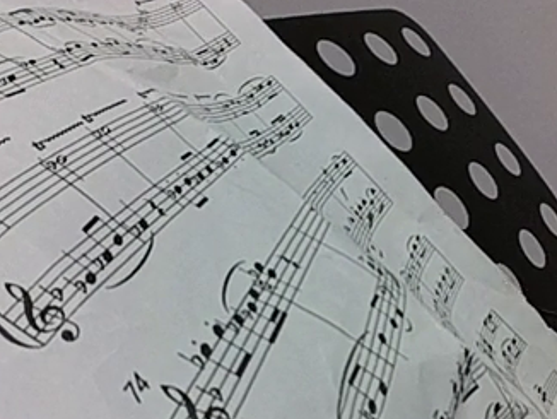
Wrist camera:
distance camera the surface at (552, 67)
Answer in inches.
Answer:
About 19.3in.
Which is the far one, the surface at (551, 74) or the surface at (390, 29)?
Answer:
The surface at (551, 74).
At what distance from the camera does the surface at (492, 74) appear? Answer in inches.
Answer:
About 20.8in.
